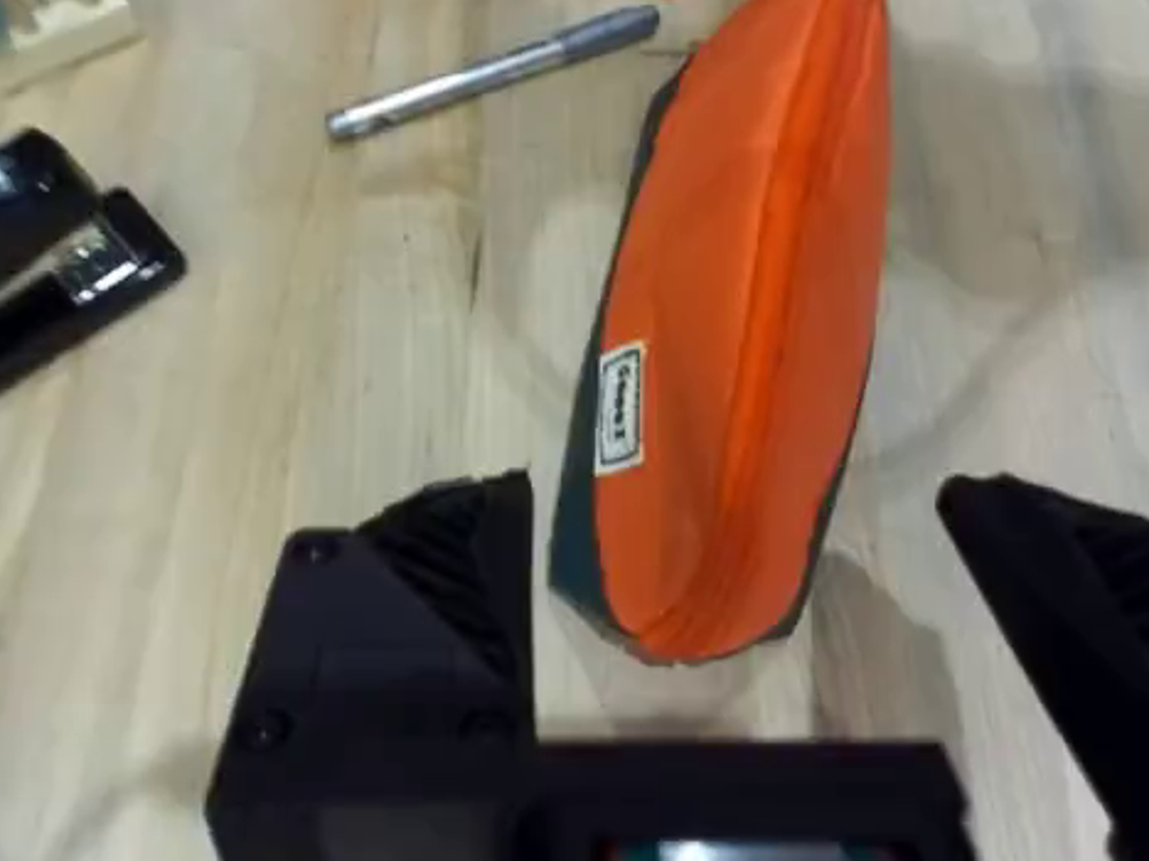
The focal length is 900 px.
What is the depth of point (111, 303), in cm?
30.8
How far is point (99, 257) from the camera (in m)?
0.306
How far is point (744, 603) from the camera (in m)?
0.233
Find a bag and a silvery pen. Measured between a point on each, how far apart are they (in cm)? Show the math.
Bag: at (741, 345), depth ≈ 21.2 cm
Silvery pen: at (490, 75), depth ≈ 35.2 cm
Difference across the image ≈ 13.6 cm
Depth difference = 35.2 - 21.2 = 14.0 cm
Distance = √(difference across the image² + depth difference²) = √(13.6² + 14.0²) = 19.5 cm
